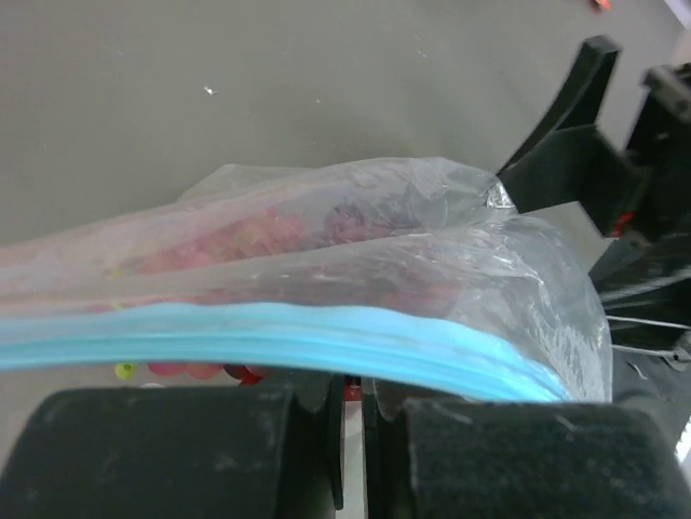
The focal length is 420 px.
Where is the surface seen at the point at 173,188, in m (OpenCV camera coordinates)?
(-0.115, -0.046, 0.271)

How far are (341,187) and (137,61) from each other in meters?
0.178

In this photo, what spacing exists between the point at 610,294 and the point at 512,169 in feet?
0.318

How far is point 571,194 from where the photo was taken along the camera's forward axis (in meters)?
0.271

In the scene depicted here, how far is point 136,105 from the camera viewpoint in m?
0.274

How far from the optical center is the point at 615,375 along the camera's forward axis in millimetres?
351

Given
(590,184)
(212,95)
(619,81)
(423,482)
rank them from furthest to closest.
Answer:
1. (619,81)
2. (212,95)
3. (590,184)
4. (423,482)

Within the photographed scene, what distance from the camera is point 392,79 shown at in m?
0.343

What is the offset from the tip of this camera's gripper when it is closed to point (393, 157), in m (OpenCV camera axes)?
(0.032, -0.099, 0.179)

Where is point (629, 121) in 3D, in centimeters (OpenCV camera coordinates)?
(28.6, -14.2, 42.8)

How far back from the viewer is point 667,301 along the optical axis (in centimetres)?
19.6

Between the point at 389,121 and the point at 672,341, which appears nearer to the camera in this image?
the point at 672,341

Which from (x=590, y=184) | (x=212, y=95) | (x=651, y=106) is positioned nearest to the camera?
(x=651, y=106)

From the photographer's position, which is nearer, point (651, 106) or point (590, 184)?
point (651, 106)

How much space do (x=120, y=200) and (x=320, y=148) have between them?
13.8 cm

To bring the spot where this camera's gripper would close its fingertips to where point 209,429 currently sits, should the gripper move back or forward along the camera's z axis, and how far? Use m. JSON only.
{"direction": "back", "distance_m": 0.117}

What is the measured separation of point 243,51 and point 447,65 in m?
0.174

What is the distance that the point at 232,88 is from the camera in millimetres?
298

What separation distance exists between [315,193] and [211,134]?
0.112 m

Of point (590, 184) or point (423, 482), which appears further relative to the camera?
point (590, 184)

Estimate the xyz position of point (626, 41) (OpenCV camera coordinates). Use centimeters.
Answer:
(29.9, -23.7, 45.2)

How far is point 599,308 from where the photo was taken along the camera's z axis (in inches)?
7.53

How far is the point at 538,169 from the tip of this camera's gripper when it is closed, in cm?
16.9

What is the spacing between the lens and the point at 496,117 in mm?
371

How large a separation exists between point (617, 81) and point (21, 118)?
1.701ft

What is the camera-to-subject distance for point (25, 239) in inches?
9.39

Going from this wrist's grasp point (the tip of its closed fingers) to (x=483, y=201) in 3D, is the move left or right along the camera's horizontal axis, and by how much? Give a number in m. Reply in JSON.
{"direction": "right", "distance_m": 0.074}
